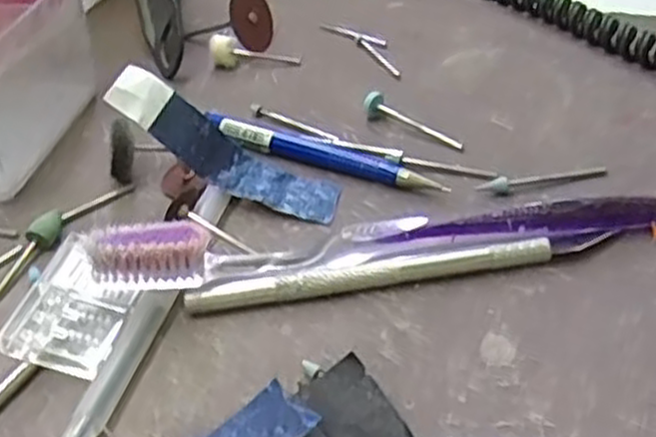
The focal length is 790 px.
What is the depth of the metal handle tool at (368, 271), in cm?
24.9
